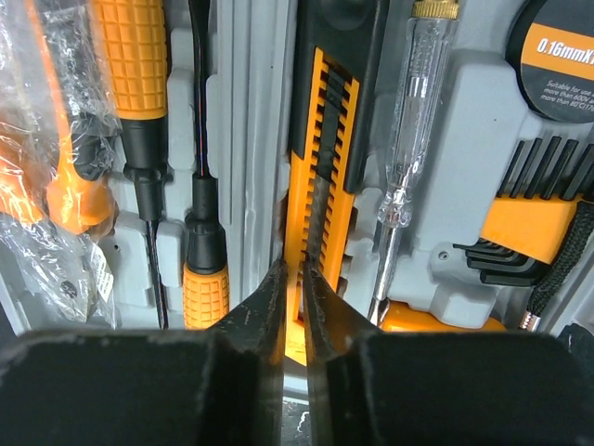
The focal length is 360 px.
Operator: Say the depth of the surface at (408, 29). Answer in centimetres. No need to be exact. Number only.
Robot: 11
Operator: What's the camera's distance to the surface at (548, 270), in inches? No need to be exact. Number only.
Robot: 6
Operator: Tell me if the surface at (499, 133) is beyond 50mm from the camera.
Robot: yes
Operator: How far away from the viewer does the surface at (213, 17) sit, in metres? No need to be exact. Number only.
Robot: 0.12
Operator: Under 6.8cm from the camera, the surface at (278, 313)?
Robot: no
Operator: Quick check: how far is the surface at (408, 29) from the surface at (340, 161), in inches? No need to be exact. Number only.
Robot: 2
